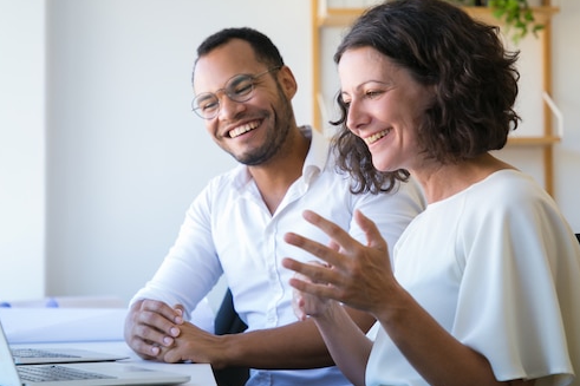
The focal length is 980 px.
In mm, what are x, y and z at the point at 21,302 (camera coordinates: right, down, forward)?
(-798, 327, 2896)

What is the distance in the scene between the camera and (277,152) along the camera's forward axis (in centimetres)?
228

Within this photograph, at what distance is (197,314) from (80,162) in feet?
6.08

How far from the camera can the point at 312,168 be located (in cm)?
219

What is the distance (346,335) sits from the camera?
61.9 inches

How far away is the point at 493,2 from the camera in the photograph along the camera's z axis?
13.4 feet

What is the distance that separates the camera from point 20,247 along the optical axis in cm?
386

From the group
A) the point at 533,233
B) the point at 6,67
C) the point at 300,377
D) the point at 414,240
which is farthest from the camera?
the point at 6,67

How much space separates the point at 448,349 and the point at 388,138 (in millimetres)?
404

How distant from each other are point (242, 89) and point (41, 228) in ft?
6.07

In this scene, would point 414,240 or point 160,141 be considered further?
point 160,141

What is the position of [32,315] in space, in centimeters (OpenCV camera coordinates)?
(-58, 28, 220)

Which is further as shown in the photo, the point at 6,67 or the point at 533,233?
the point at 6,67

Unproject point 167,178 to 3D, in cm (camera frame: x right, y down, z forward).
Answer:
(-52, -6, 414)

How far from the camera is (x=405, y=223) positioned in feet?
6.68

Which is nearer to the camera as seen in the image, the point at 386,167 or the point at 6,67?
the point at 386,167

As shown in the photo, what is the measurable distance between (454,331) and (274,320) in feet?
2.88

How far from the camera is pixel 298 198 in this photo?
2175 mm

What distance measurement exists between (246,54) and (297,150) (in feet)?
0.84

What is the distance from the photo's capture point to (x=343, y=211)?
6.94 feet

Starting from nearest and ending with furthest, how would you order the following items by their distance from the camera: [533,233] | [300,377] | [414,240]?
[533,233] → [414,240] → [300,377]

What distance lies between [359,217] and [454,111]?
333mm

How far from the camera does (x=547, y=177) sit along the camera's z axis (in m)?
4.33
